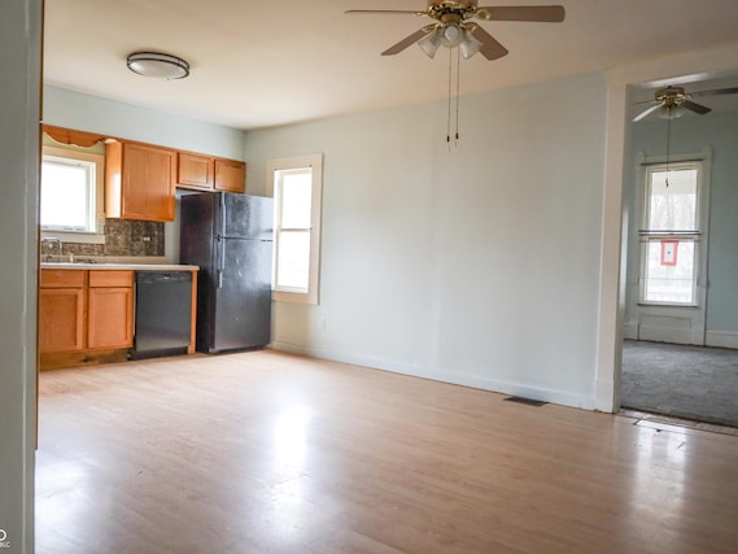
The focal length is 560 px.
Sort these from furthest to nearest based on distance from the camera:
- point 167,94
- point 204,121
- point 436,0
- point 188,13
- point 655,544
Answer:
point 204,121 > point 167,94 > point 188,13 > point 436,0 > point 655,544

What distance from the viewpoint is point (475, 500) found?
2.44m

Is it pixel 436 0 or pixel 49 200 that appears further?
pixel 49 200

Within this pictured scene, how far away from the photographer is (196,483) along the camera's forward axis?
2.57 metres

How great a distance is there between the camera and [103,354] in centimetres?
530

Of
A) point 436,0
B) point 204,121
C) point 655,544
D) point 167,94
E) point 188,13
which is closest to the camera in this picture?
point 655,544

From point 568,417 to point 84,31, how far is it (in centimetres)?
419

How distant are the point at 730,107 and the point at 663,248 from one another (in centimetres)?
189

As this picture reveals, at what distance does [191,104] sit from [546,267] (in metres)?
3.70

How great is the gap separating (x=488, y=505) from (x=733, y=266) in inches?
235

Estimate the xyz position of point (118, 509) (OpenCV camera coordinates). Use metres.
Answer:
(-1.01, 0.94, 2.29)

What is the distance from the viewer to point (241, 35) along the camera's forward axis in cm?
369

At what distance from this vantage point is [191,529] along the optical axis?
213 centimetres

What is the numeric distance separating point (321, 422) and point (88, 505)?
1507 millimetres

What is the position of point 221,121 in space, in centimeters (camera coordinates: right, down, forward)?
(-163, -171, 618)

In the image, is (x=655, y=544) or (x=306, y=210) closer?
(x=655, y=544)

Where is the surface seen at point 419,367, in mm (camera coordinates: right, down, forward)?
(465, 831, 5082)

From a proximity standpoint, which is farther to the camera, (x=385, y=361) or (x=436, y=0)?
(x=385, y=361)

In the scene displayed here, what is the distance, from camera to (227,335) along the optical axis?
5.90m

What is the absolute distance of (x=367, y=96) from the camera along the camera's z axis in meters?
4.97

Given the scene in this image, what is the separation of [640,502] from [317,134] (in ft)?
15.3

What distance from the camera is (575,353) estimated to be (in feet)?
13.6

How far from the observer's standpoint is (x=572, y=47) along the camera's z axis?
363cm
